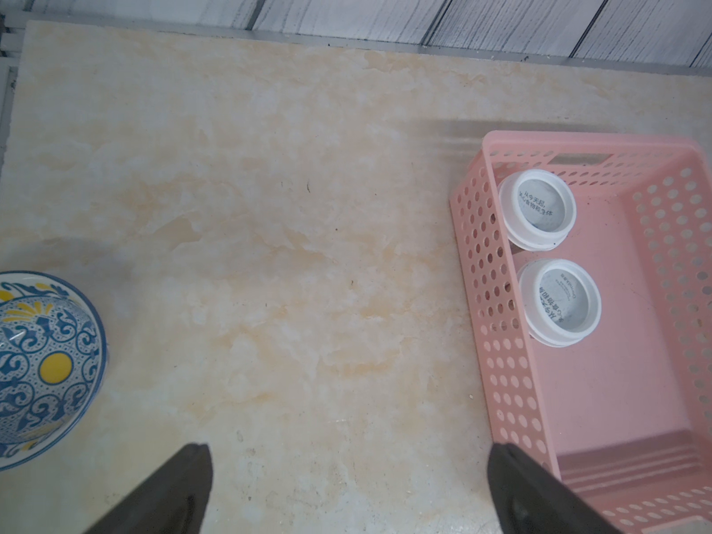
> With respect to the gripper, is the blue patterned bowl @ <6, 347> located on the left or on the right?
left
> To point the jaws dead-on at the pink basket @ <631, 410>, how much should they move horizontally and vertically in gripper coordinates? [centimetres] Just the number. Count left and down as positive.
[-30.5, 16.6]
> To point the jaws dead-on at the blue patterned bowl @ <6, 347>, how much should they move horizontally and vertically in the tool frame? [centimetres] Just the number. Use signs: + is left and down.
[25.7, 5.8]
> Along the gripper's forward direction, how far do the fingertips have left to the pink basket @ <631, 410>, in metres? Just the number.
0.158
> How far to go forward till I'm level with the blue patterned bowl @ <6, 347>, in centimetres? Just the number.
12.1
